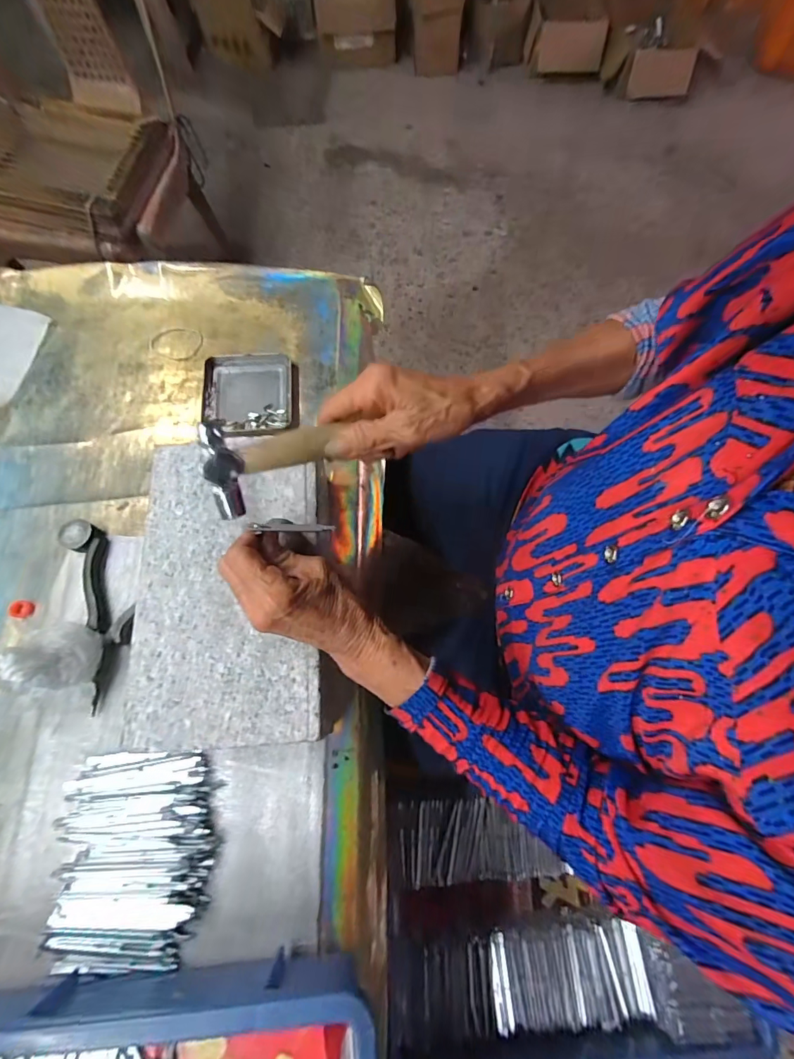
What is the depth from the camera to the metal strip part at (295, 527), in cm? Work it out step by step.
Edges: (246, 527), (334, 527)
Real size parallel to the image plane ≈ 5.8 cm
Size in pixels = 334 − 246 = 88 px
Focal length ≈ 420 px
Depth = focal length × real size / size in pixels = 420 × 5.8 / 88 = 27.7 cm
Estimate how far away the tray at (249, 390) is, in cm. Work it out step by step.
Edges: (202, 395), (298, 395)
Real size parallel to the image plane ≈ 10.7 cm
Size in pixels = 298 − 202 = 96 px
Depth = focal length × real size / size in pixels = 420 × 10.7 / 96 = 46.8 cm
